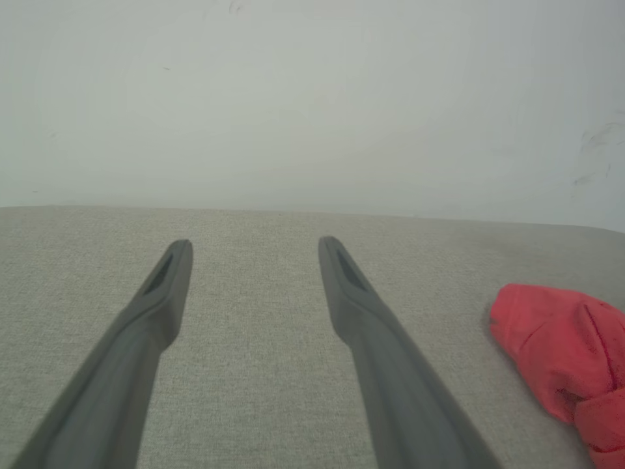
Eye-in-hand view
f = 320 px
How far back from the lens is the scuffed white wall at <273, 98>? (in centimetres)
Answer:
52.8
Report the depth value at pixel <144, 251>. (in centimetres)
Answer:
32.2
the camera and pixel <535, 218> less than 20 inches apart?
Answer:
No
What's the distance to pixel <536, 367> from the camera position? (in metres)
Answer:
0.242
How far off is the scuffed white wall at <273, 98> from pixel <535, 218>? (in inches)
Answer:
25.7
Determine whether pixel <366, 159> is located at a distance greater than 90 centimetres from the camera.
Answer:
No
